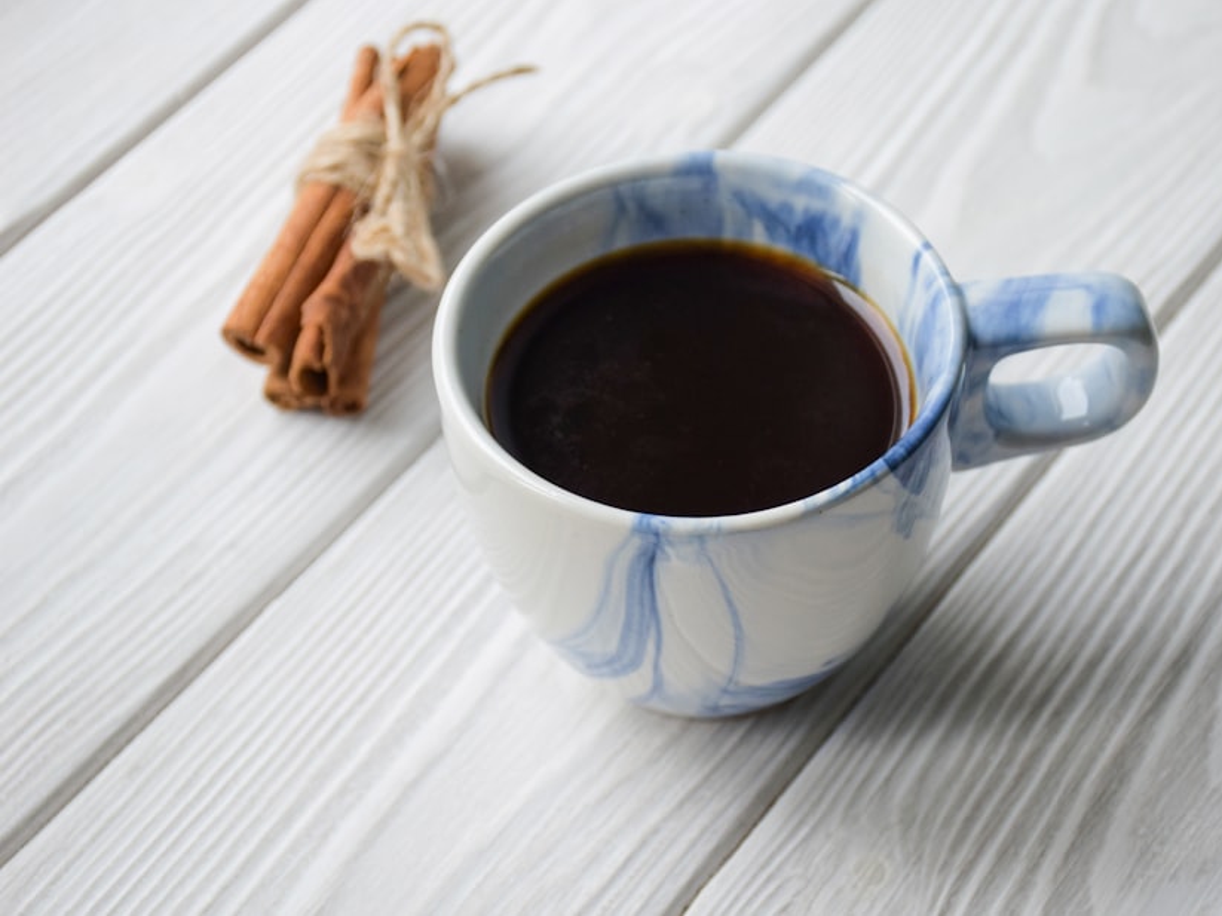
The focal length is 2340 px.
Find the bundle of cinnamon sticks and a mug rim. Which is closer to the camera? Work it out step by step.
Bundle of cinnamon sticks: pixel (352, 230), depth: about 45.7 cm
Mug rim: pixel (668, 520), depth: about 34.8 cm
Depths: 34.8 < 45.7
Closer: mug rim
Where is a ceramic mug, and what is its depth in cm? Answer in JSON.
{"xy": [801, 550], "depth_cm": 35.5}
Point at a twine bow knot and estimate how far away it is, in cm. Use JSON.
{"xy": [397, 162], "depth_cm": 45.8}
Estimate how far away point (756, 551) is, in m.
0.352
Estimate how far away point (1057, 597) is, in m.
0.421
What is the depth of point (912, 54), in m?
0.496
